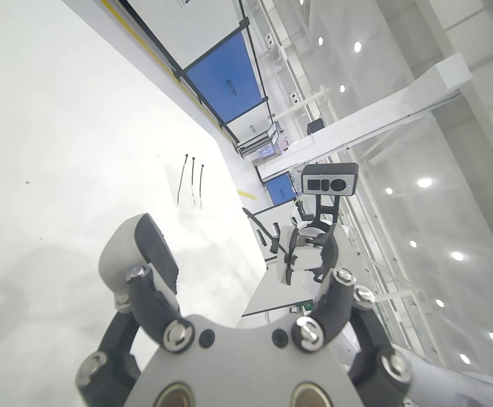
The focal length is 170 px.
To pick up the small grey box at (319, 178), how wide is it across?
approximately 4.3 cm
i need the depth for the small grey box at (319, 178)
approximately 24.8 cm
